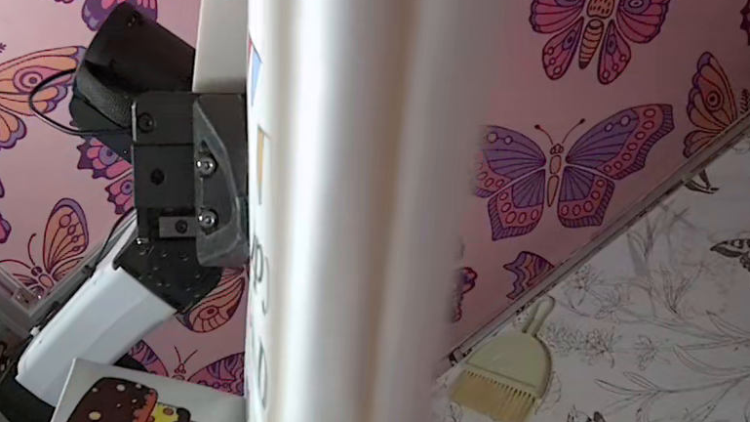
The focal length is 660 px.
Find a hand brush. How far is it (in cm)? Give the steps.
Position in the image: (502, 377)
Edges: (483, 414), (550, 298)
Size in the image = √((550 - 483)² + (414 - 298)²) = 134 px
Real size ≈ 15.3 cm
Depth = focal length · real size / size in the image = 660 · 15.3 / 134 = 75.4 cm
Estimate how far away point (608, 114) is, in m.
0.82
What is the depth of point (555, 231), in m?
0.87
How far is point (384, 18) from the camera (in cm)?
5.4
